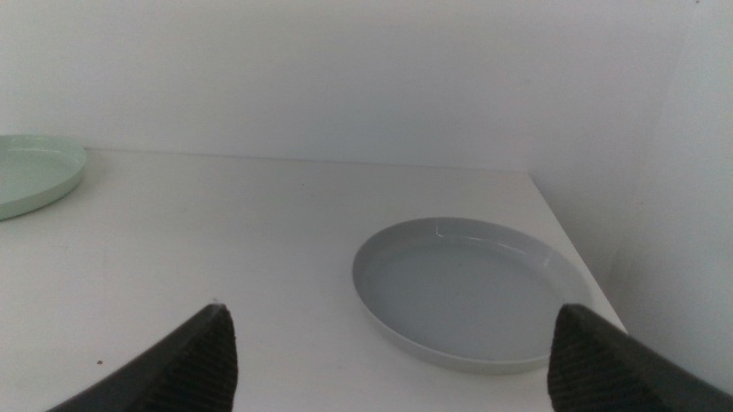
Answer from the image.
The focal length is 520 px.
Question: How far should I advance the hand so its fingertips are level with the grey bowl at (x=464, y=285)? Roughly is fine.
Answer: 27 centimeters

Question: lateral delta fingertips to the grey bowl
Roughly is fine.
Answer: Right by 7 centimeters

